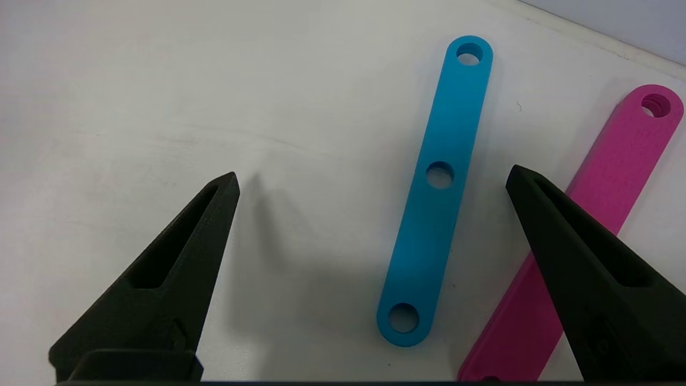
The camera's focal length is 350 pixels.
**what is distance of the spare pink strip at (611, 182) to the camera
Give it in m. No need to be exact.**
About 0.12 meters.

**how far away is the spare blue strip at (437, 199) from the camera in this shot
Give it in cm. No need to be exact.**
About 12 centimeters.

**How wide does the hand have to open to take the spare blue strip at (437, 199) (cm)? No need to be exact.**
roughly 2 centimeters

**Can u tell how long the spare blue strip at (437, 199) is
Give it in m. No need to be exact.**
My estimate is 0.12 meters.

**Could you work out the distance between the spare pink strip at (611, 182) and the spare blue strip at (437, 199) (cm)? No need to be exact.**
Somewhere around 6 centimeters.

